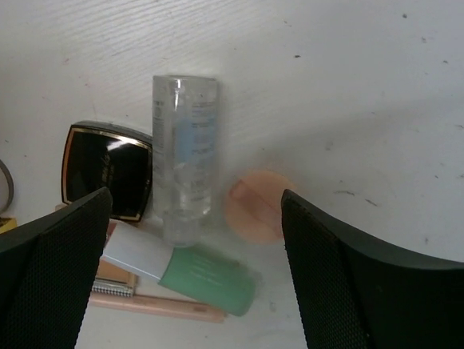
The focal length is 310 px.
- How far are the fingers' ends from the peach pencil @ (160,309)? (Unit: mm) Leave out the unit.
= 163
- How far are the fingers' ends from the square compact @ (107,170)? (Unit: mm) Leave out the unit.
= 98
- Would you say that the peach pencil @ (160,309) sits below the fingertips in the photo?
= yes
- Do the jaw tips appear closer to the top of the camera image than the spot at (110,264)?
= yes
